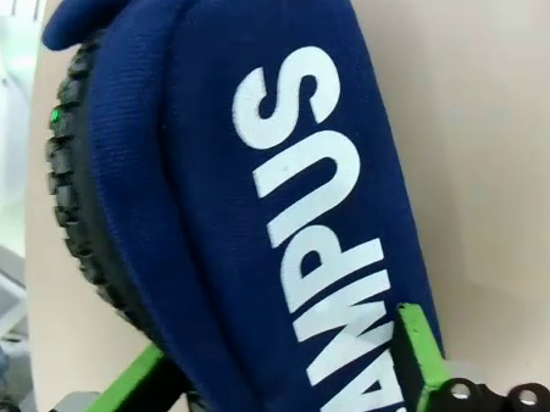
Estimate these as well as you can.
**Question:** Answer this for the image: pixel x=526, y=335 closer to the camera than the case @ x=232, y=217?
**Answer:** no

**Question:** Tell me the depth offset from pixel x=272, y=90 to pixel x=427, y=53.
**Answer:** 0.034 m

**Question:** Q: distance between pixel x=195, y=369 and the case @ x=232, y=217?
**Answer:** 0.039 m

